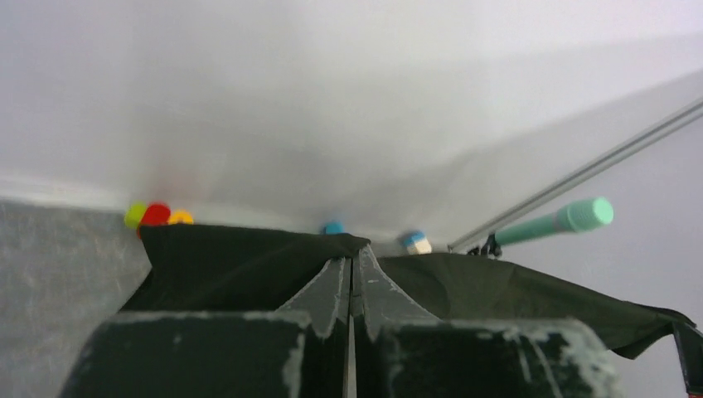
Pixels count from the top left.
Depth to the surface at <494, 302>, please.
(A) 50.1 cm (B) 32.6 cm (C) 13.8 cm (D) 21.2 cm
B
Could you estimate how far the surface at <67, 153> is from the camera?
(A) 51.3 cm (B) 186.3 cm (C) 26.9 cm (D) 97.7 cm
A
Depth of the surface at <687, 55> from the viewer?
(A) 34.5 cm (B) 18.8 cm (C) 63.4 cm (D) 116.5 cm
C
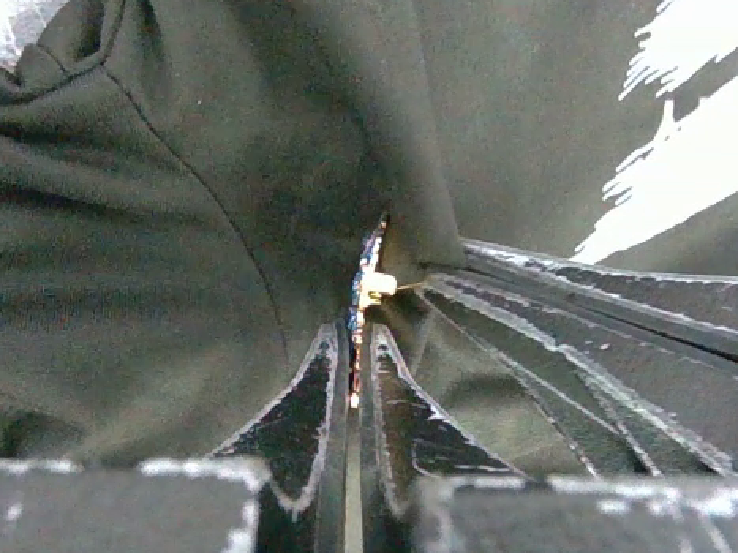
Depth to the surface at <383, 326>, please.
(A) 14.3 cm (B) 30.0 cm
A
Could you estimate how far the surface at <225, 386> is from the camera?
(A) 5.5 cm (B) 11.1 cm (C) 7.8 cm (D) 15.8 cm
D
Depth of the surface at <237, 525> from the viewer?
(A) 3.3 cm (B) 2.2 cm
A
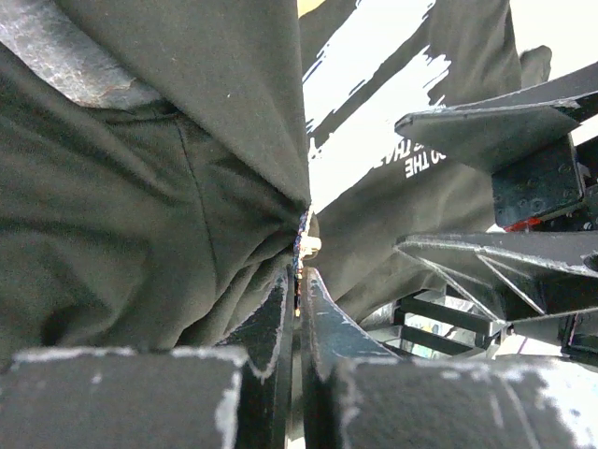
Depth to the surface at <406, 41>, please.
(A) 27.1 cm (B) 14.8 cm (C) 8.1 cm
A
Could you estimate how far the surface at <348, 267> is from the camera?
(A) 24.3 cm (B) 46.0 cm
A
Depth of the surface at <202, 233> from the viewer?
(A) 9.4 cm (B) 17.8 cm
B
